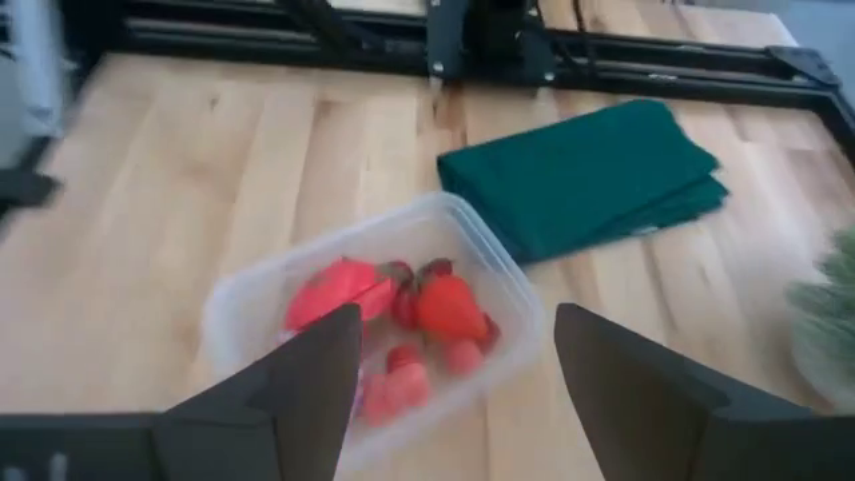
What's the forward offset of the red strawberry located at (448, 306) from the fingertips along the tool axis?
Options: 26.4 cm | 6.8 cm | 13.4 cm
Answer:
13.4 cm
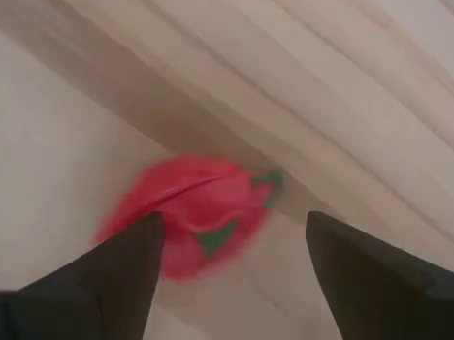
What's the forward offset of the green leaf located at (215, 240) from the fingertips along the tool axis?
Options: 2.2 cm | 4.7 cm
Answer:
2.2 cm
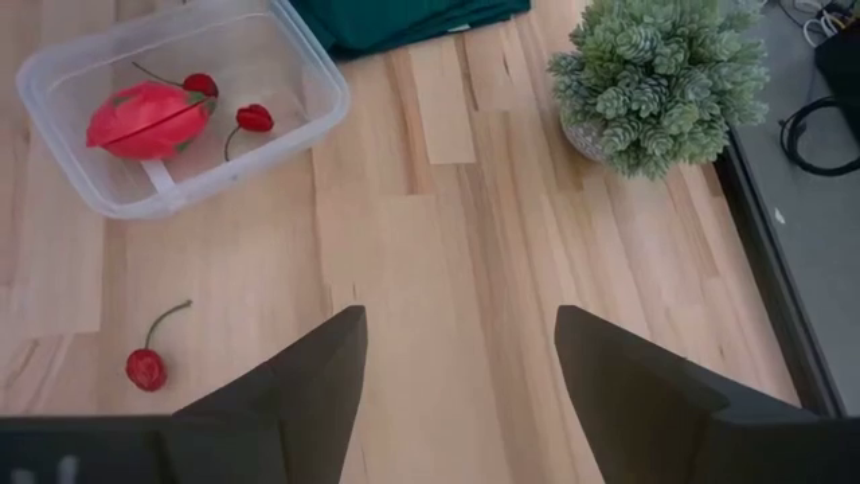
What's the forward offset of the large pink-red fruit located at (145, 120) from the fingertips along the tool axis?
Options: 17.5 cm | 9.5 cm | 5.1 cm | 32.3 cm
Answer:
17.5 cm
